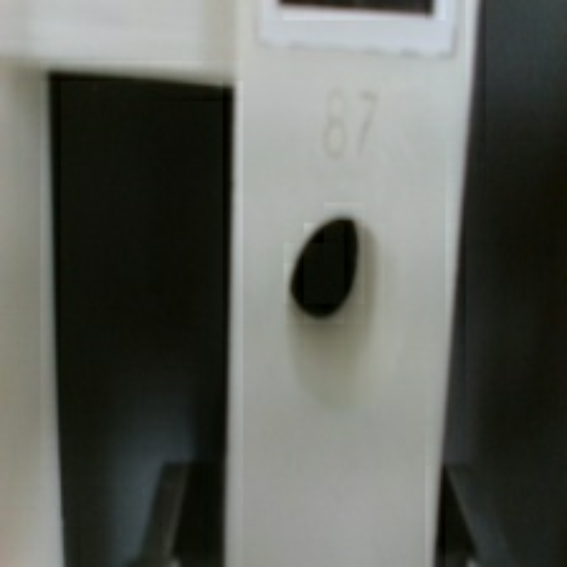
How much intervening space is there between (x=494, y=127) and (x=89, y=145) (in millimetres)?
82

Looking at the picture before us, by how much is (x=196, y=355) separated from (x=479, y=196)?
63 millimetres

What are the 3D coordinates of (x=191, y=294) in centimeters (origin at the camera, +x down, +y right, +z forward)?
(0.2, -2.0, 8.4)

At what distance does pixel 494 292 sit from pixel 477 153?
1.7 centimetres

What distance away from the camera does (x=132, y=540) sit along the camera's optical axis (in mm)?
90

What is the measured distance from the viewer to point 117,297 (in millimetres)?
84

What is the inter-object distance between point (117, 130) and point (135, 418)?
0.035m

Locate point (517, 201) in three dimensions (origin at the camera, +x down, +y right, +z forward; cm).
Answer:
(-0.9, 4.8, 8.4)

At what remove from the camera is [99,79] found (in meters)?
0.079

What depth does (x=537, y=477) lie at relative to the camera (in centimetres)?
9.0

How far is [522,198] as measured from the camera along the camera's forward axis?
8.4 cm

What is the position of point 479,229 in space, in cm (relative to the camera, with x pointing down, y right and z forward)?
(-0.6, 4.0, 8.4)

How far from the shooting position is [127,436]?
0.087m

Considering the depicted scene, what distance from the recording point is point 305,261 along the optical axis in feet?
0.274

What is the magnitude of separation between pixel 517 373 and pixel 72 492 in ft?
0.318

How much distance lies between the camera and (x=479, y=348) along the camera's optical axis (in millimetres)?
87

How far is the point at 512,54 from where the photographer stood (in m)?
0.081
